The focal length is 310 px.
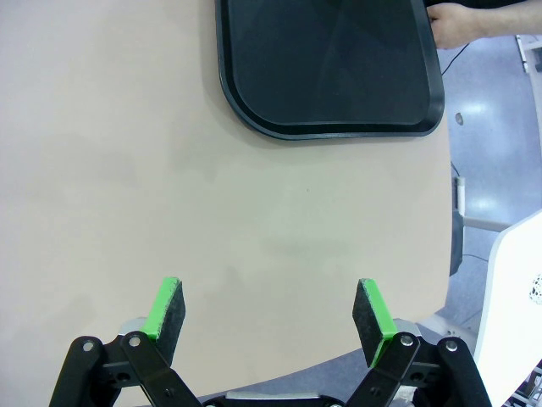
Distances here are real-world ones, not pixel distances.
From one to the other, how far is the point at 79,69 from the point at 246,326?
0.280m

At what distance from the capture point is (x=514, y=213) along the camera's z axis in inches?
74.95

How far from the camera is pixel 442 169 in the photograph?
344 millimetres

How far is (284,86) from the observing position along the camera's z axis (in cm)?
25.9

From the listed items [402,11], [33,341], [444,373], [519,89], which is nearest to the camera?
[444,373]

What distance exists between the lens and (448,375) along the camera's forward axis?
0.072m

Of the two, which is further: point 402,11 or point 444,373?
point 402,11

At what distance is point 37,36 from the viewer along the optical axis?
0.182m

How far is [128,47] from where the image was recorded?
215mm

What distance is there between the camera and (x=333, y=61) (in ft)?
0.897

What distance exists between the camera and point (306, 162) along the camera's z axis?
28.1cm

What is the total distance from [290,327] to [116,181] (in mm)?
215

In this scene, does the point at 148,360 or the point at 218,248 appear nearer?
the point at 148,360

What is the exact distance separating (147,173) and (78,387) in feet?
0.643

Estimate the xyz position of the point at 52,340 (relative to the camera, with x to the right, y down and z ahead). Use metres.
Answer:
(-0.206, 0.122, 0.215)

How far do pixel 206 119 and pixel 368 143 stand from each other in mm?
166

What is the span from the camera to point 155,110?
9.11 inches

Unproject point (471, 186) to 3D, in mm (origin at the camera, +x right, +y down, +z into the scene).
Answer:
(1267, -156, 1653)

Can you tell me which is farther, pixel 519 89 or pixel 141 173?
pixel 519 89

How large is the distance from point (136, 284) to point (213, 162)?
0.409 ft

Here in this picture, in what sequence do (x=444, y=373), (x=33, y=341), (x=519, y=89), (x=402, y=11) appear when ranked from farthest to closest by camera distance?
(x=519, y=89) > (x=402, y=11) > (x=33, y=341) > (x=444, y=373)

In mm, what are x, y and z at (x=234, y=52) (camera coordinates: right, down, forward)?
(-33, -138, 241)

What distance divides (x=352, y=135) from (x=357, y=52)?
0.093 m
